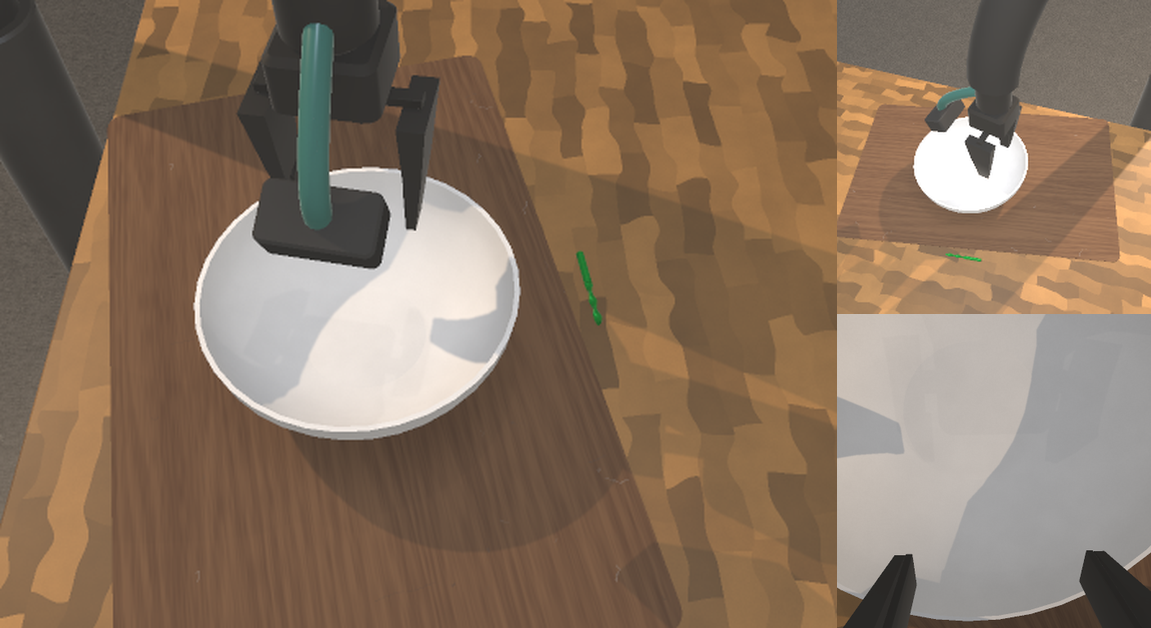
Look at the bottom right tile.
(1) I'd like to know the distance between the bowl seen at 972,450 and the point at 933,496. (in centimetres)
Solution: 3.8 cm
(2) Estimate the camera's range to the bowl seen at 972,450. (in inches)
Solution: 5.7 in
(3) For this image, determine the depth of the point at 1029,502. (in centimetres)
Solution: 15.4 cm
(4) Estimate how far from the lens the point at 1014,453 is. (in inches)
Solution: 5.8 in
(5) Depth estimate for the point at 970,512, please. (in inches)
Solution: 6.1 in
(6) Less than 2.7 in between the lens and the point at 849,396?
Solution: nope
